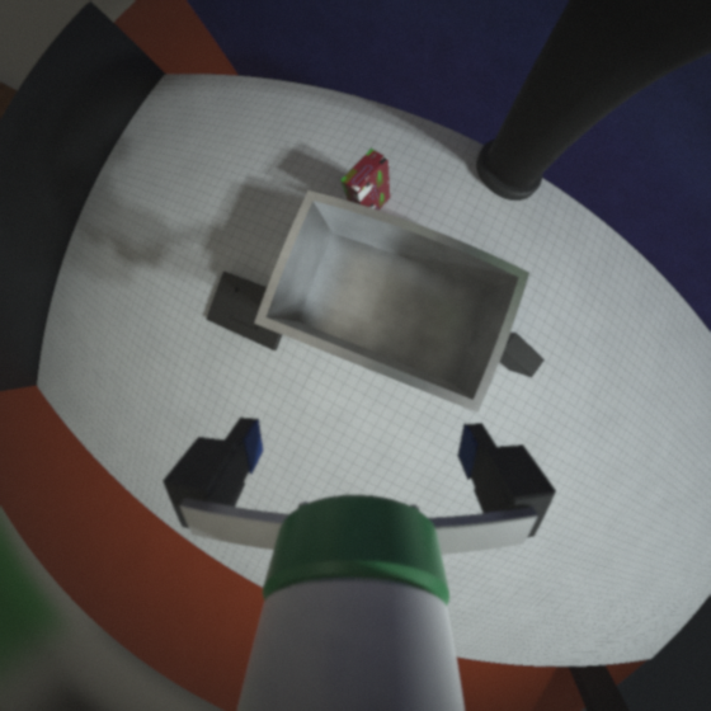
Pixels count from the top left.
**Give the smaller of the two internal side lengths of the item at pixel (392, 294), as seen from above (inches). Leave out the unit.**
4.5

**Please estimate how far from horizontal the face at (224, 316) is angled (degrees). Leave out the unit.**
1

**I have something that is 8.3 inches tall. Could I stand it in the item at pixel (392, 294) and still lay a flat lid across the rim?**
Nope

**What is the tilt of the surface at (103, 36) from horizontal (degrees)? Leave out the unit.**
90

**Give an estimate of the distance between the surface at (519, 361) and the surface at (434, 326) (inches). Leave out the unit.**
4.2

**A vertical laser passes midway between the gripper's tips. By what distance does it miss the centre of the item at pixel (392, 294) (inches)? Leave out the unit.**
3.6

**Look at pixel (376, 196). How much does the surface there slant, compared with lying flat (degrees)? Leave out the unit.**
90

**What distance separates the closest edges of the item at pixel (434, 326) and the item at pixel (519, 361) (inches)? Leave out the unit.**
0.5

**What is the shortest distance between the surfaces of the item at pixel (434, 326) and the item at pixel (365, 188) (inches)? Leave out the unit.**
0.6

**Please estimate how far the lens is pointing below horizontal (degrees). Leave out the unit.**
82

